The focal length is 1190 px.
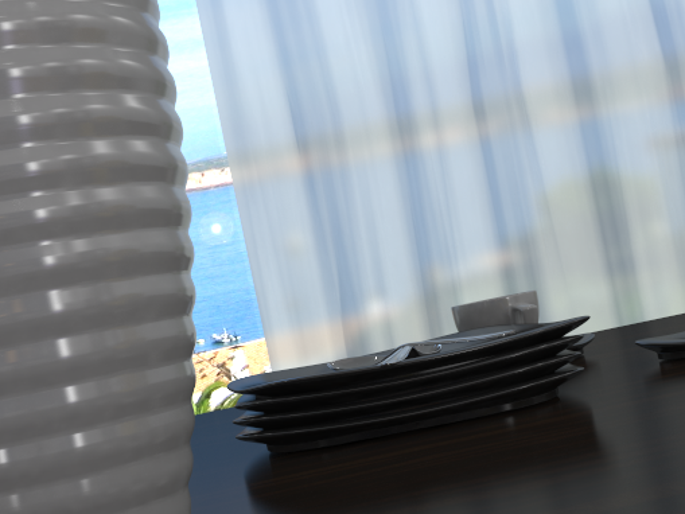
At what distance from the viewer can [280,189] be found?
3.55 m

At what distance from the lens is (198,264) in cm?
371

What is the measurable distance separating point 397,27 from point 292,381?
3055mm

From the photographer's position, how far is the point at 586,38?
371 centimetres

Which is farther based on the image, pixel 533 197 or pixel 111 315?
pixel 533 197

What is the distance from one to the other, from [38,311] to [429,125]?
3.28 m

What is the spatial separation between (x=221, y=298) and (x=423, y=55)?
3.16 ft

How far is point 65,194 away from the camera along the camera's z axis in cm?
41

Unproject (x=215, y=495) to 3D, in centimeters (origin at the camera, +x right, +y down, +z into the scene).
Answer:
(-7, 12, 61)

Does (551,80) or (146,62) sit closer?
(146,62)

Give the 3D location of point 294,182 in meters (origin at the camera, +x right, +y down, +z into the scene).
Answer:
(-0.14, -0.22, 3.53)

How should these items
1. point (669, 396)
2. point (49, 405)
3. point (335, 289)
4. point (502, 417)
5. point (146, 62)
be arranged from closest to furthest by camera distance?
point (49, 405)
point (146, 62)
point (669, 396)
point (502, 417)
point (335, 289)

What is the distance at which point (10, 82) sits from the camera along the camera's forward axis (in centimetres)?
40

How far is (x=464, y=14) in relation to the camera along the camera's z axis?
3.63 metres

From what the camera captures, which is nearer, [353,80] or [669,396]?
[669,396]

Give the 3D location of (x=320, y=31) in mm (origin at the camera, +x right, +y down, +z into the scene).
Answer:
(-65, -675, 3628)

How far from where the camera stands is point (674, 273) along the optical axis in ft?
11.9

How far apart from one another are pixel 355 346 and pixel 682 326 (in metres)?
2.35

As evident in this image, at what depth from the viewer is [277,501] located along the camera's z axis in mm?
547

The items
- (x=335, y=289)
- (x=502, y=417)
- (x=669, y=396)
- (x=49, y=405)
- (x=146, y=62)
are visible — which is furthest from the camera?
(x=335, y=289)

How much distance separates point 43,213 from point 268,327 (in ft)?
10.4

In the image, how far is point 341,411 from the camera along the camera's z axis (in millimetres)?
704

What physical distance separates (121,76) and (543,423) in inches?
12.7
